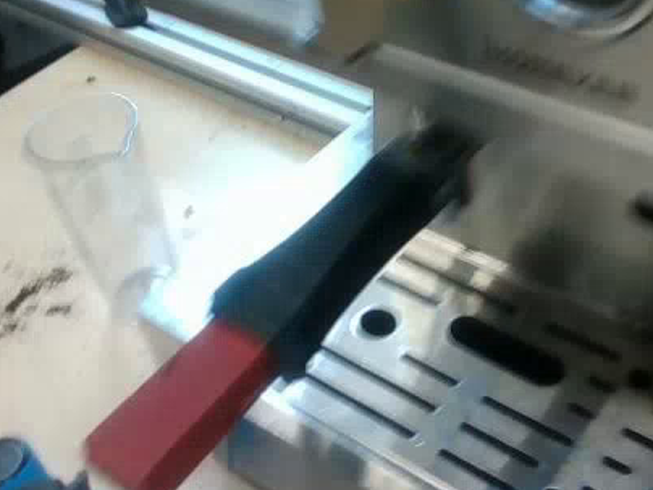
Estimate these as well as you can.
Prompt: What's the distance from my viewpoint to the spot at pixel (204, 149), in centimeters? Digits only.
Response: 63.8

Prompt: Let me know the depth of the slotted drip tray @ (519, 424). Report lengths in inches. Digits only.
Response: 15.3

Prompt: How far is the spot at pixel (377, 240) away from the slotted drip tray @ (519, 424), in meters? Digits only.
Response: 0.143

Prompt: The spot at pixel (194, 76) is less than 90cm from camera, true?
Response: Yep

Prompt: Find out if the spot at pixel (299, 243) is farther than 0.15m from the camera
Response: Yep

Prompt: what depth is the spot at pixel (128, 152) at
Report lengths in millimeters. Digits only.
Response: 461

